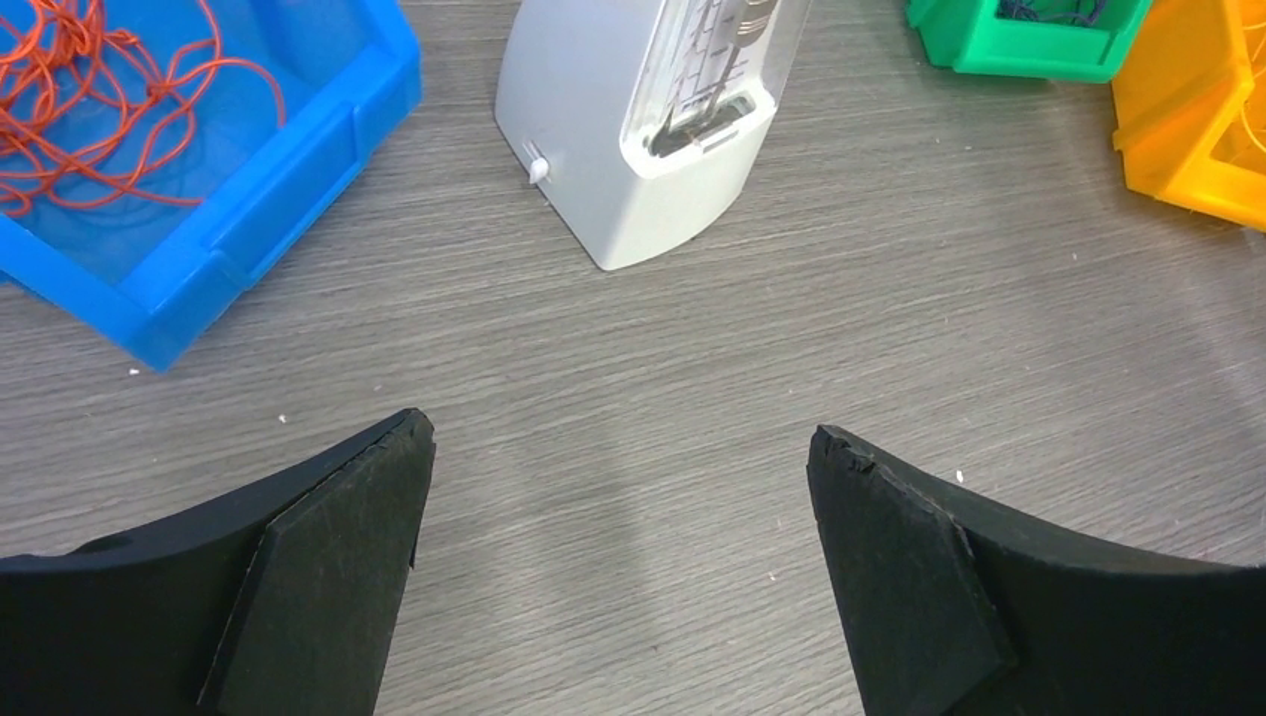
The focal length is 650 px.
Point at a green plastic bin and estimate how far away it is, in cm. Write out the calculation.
Location: (983, 44)
Endpoints: (923, 41), (1132, 41)
Span in the image = 1132 - 923 = 209 px
True span: about 12.7 cm
Distance from the camera = focal length * true span / span in the image = 650 * 12.7 / 209 = 39.5 cm
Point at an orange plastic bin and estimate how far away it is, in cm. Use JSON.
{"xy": [1189, 93], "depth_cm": 37.6}
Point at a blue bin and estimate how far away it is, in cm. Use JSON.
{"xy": [142, 264], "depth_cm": 20.1}
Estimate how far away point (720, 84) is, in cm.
24.4
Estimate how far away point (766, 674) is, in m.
0.263
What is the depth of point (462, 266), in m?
0.286
